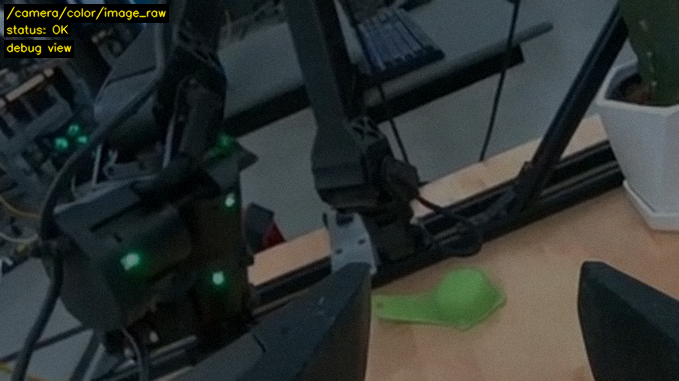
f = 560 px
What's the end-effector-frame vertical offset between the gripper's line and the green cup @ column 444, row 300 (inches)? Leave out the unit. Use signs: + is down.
8.5
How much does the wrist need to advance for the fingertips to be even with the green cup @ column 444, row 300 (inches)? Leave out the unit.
14.6
